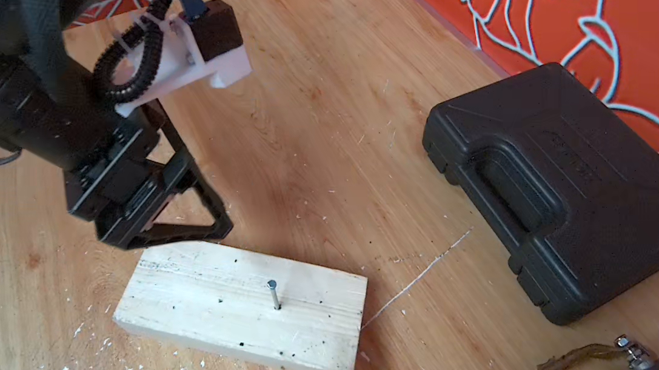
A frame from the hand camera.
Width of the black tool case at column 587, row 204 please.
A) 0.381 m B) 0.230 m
B) 0.230 m
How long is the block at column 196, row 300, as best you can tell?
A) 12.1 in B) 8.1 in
B) 8.1 in
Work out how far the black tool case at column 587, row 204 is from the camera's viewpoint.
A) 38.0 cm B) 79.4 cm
A) 38.0 cm
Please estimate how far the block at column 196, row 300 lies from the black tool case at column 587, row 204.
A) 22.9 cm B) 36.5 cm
B) 36.5 cm
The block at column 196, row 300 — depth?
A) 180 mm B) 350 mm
B) 350 mm
